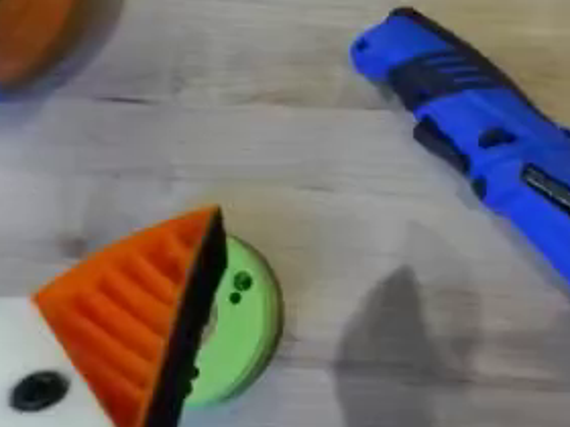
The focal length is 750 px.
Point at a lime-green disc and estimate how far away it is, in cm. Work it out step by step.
Pixel: (243, 334)
Edge pixels: (225, 398), (260, 258)
Size in pixels = sqrt((260 - 225)^2 + (398 - 258)^2) = 144 px
Physical size ≈ 6.8 cm
Depth = focal length * physical size / size in pixels = 750 * 6.8 / 144 = 35.4 cm
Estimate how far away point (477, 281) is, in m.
0.371
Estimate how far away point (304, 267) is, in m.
0.383
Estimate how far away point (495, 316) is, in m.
0.365
